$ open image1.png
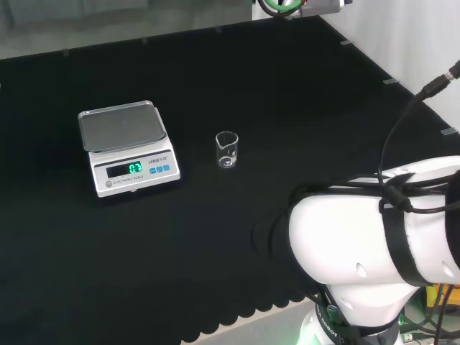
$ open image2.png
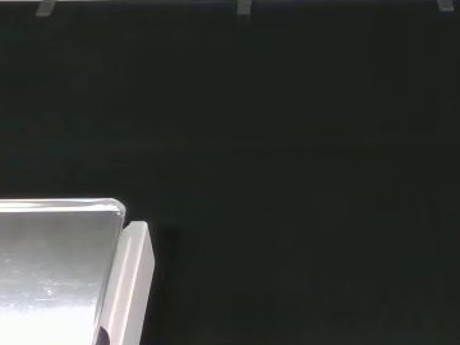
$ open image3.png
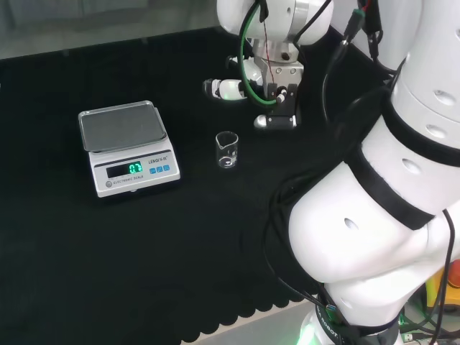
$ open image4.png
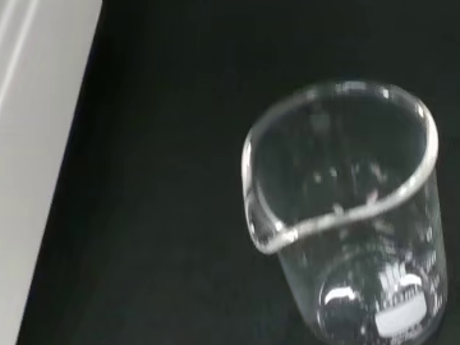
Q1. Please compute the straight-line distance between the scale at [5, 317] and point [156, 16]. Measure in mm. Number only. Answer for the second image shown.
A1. 555

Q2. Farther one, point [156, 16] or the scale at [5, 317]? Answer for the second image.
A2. point [156, 16]

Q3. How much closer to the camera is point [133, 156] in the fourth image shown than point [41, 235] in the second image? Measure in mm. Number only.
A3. 272

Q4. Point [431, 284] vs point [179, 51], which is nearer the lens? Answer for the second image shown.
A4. point [431, 284]

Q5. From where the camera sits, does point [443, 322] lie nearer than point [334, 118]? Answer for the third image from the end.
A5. yep

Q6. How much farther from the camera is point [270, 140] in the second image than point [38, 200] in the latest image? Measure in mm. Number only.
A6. 491

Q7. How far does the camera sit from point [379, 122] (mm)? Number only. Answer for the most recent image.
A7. 236

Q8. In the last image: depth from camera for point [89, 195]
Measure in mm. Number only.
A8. 330

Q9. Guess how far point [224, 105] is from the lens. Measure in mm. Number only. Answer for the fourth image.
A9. 345

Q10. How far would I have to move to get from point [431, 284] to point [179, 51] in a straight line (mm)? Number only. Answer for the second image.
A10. 450

